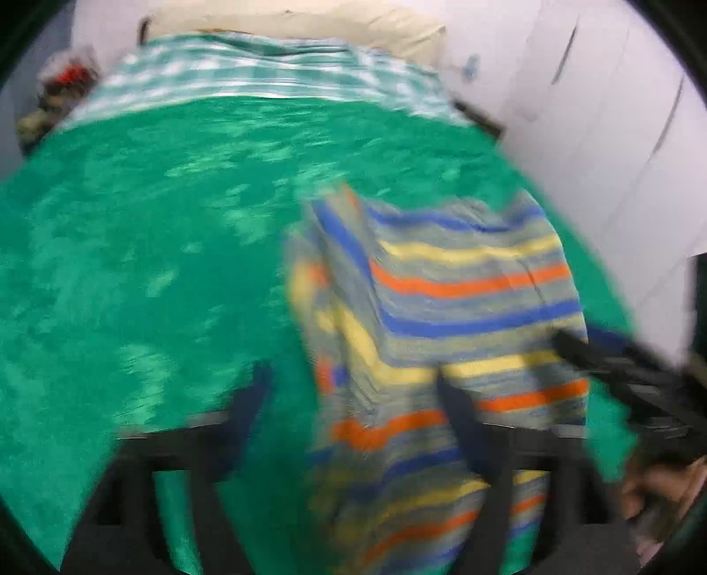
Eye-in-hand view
The distance between the lens and the green-and-white checked blanket @ (265, 75) is 30.5 inches.
Between point (211, 84) and point (195, 291), the nearer to the camera turns out to be point (195, 291).
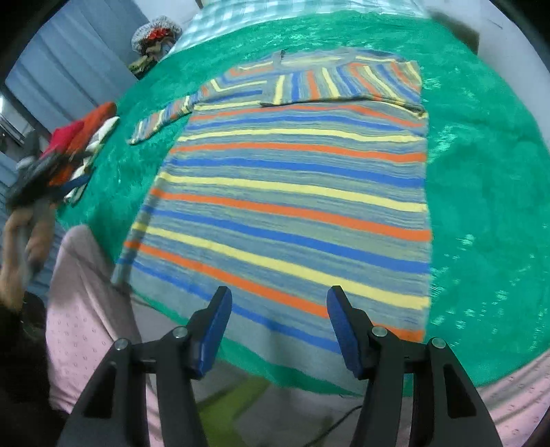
The distance between the lens and point (200, 364) is 2.5 inches.
Between point (227, 307) and point (271, 275), the nearer to the camera turns out to be point (227, 307).
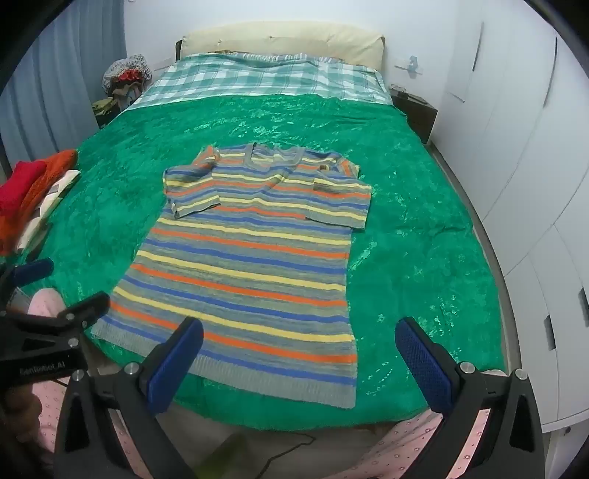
The distance between the lens and point (378, 254) is 14.1 inches.
Between point (447, 299) and point (196, 201), the nearer to the camera turns out to be point (447, 299).
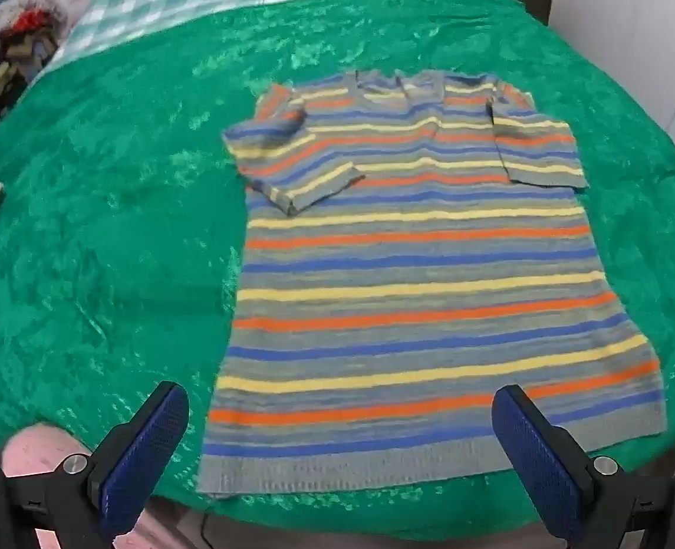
The distance between the lens and the crinkly shiny green bedspread @ (108, 222) is 15.5 inches.
Between point (437, 6) and point (405, 199), the nearer to the camera turns out to be point (405, 199).
